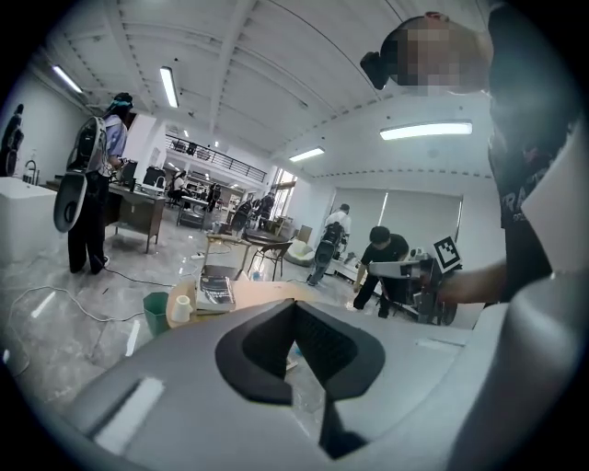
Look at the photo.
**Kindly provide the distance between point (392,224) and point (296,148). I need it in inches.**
122.2 inches.

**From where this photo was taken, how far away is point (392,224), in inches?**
114.6 inches.

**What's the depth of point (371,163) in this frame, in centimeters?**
287.1 centimeters.

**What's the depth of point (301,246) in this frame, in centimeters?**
386.5 centimeters.

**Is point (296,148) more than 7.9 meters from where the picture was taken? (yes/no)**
No.

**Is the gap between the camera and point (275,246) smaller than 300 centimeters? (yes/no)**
Yes.

